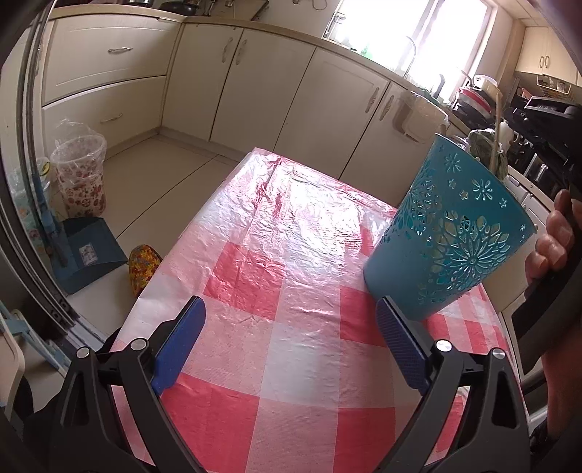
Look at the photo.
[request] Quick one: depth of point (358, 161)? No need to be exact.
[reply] Its depth is about 1.04 metres.
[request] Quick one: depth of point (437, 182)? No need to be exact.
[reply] Its depth is about 0.14 metres.
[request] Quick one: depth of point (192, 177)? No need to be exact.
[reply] Its depth is about 0.95 metres.
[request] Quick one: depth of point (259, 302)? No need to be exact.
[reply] Its depth is about 0.16 metres.
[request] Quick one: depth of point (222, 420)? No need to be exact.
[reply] Its depth is about 0.09 metres.
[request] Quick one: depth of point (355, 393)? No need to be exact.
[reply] Its depth is about 0.13 metres.
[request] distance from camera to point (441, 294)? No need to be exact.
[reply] 0.16 metres.
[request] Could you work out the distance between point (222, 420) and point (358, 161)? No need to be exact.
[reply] About 1.13 metres.
